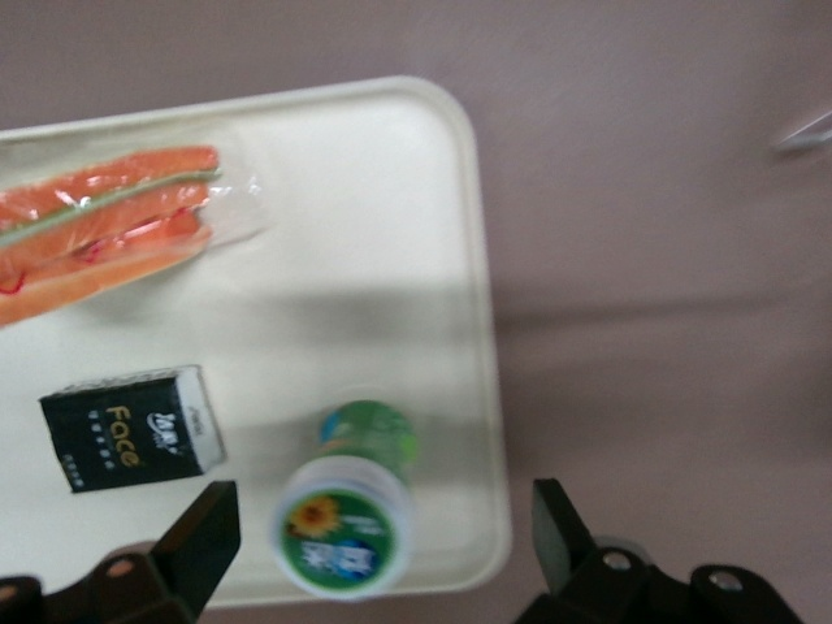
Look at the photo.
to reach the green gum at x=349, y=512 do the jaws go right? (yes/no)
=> No
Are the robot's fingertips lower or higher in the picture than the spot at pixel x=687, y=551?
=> Higher
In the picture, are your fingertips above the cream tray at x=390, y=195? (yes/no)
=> No
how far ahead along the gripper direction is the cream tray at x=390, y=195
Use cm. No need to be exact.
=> Approximately 10 centimeters
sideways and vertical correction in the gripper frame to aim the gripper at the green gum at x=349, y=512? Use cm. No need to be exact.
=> 2 centimeters to the left, 2 centimeters down
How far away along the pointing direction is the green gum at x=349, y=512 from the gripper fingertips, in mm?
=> Approximately 22 millimeters
